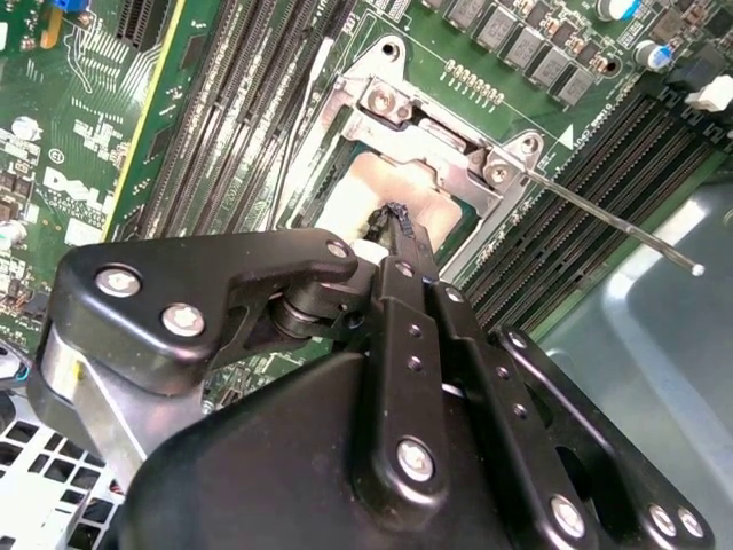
**Estimate depth: the point at (150,20).
(A) 11 inches
(B) 5 inches
(C) 24 inches
(D) 53 inches**
B

**Estimate the camera's range to the cpu @ (369,190).
(A) 3 inches
(B) 6 inches**
B

**what depth is the point at (710,405) at
(A) 5 inches
(B) 10 inches**
A

**How much distance lies between the point at (371,489) and the cpu @ (369,190), point to point?
(A) 9 inches
(B) 18 inches
(C) 4 inches**
C

**Depth comparison between the point at (371,489) and the point at (76,54): which is farther?
(A) the point at (76,54)
(B) the point at (371,489)**
A

